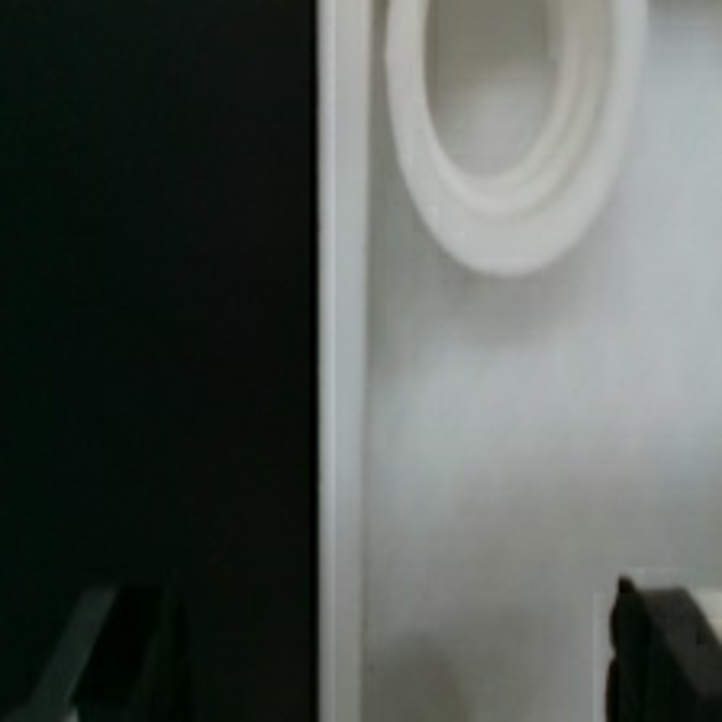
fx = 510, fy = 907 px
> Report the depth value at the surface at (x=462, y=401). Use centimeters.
It's roughly 10.1 cm from the lens.
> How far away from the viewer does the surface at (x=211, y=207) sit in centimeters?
Maybe 9.9 cm.
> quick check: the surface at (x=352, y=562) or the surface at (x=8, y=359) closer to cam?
the surface at (x=352, y=562)
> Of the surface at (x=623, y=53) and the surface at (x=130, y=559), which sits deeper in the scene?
The surface at (x=130, y=559) sits farther back.
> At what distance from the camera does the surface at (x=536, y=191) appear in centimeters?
The surface at (x=536, y=191) sits about 7.6 cm away.
